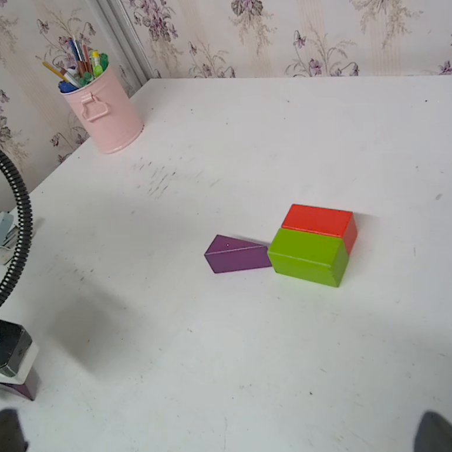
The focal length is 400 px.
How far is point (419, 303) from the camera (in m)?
0.302
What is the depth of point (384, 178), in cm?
40.0
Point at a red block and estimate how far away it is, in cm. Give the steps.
Pixel: (328, 222)
Edge pixels: (290, 209), (356, 235)
Size in the image = √((356 - 290)² + (235 - 209)²) = 71 px
Physical size ≈ 6.2 cm
Depth = focal length × physical size / size in the image = 400 × 6.2 / 71 = 34.9 cm
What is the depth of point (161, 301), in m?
0.406
